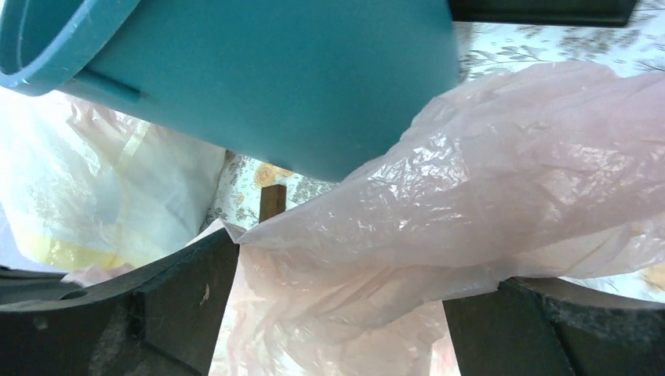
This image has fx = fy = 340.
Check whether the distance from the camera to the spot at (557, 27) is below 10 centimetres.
no
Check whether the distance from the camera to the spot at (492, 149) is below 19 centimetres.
yes
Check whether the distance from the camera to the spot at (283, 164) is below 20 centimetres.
no
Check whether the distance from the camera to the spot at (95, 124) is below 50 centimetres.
yes
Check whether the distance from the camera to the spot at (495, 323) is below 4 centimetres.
no
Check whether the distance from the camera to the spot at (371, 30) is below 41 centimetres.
yes
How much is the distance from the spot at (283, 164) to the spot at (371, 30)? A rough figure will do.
13 centimetres or so.
